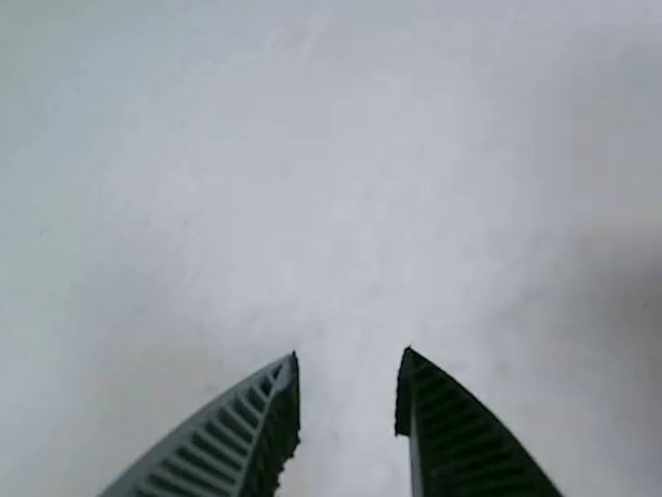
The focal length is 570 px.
Between the spot at <248, 127> and the spot at <458, 350>, the one closer to the camera is the spot at <458, 350>.
The estimated depth of the table at <306, 149> from the camera is 24.8 centimetres.
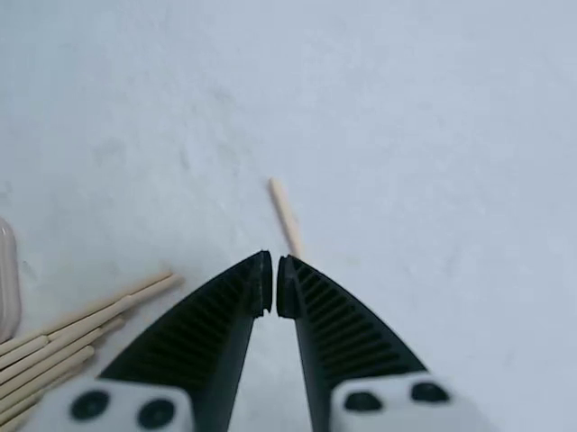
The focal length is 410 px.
Between the spot at <407, 372> and the single chopstick at <284, 215>, the one closer to the camera is the spot at <407, 372>.
The estimated depth of the spot at <551, 157> from the camera is 19.4 centimetres.
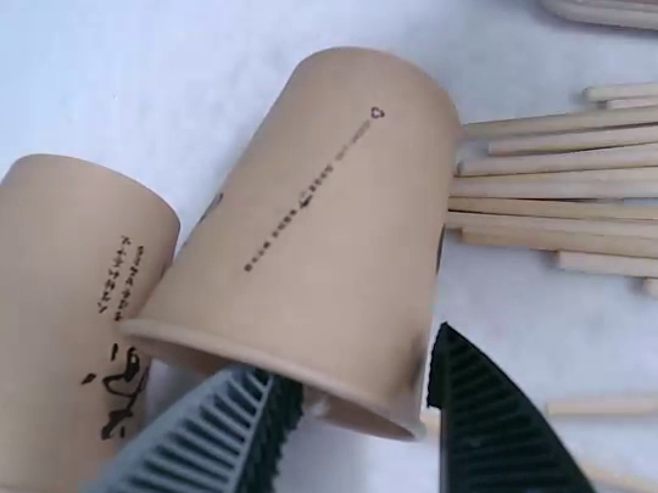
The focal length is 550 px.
Between the spot at <417, 280> and the spot at <654, 195>, the one closer to the camera is the spot at <417, 280>.
The estimated depth of the spot at <567, 54> from the camera is 17.3 centimetres.
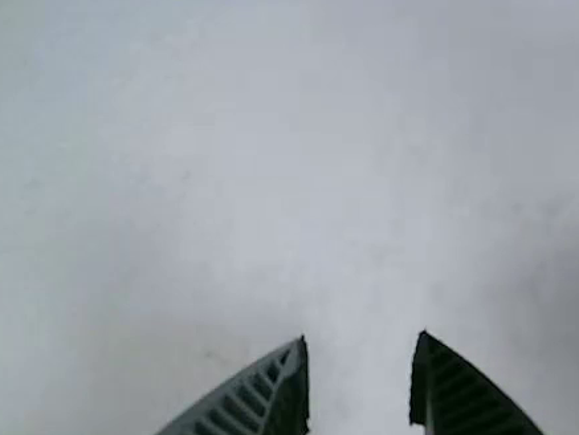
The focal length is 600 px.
Between the spot at <215, 350> and the spot at <89, 41>, the one closer to the camera is the spot at <215, 350>.
The estimated depth of the spot at <0, 293> from the camera is 22.0 centimetres.
